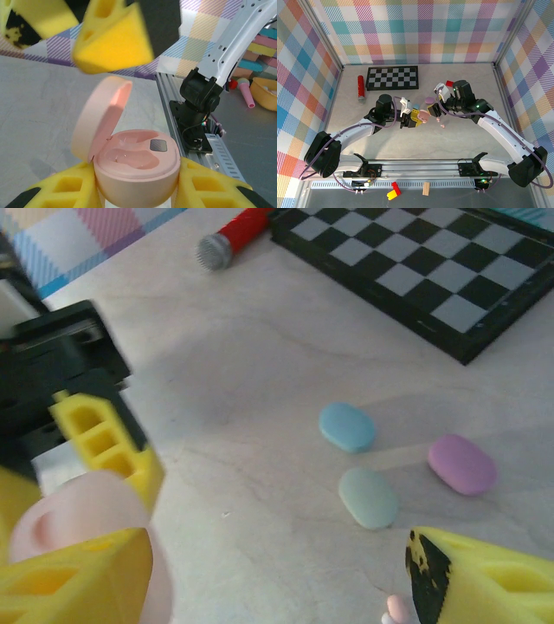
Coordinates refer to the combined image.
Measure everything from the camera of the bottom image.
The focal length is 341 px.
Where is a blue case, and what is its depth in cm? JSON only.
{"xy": [347, 426], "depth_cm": 34.3}
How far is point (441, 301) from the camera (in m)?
0.374
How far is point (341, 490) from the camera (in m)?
0.316
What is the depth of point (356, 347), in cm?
41.5
